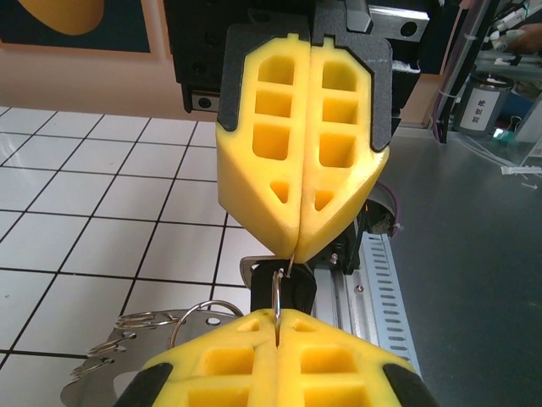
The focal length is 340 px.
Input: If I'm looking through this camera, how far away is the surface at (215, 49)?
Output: about 13.0 cm
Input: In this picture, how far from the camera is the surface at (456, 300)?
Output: about 42.3 cm
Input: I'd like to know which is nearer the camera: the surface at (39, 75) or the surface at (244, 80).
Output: the surface at (244, 80)
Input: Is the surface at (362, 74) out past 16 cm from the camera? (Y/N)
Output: N
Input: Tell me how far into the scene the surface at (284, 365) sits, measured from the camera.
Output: about 6.4 cm
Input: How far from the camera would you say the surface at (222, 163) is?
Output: about 9.6 cm
